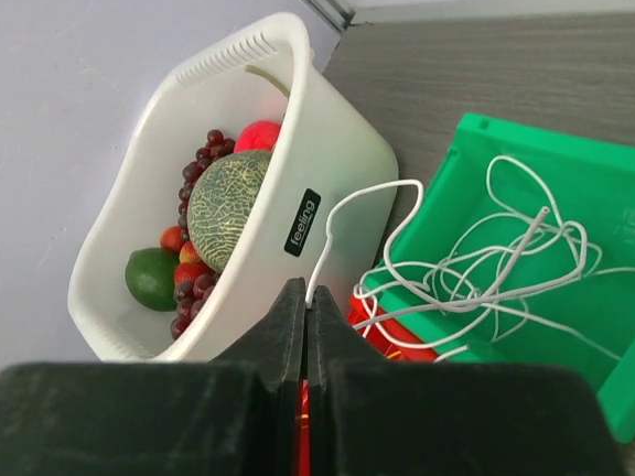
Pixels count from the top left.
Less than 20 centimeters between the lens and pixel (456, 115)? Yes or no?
no
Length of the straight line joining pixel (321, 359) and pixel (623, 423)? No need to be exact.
14 centimeters
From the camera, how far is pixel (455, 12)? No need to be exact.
I'd say 41 centimeters.
